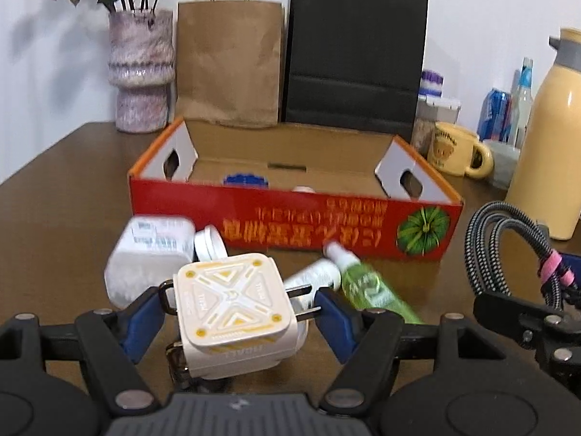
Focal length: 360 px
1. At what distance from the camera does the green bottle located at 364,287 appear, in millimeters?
266 mm
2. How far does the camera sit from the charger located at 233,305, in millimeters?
126 mm
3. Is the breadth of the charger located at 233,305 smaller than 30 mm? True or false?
False
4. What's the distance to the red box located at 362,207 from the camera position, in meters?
0.316 m
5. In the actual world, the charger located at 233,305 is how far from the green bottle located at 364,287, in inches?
6.9 in
